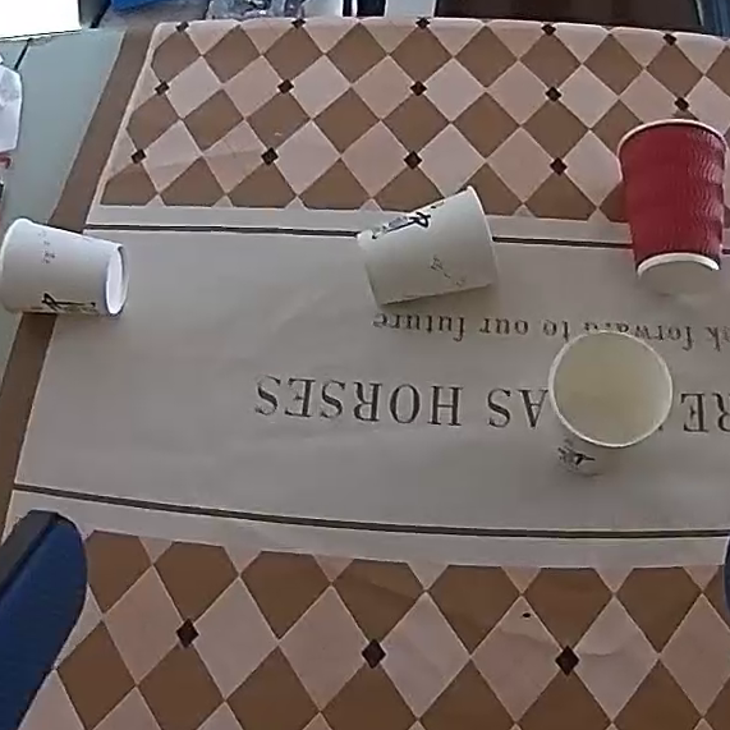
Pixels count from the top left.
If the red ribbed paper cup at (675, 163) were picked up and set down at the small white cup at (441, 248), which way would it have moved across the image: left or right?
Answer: Left.
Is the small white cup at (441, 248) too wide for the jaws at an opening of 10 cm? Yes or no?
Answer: No.
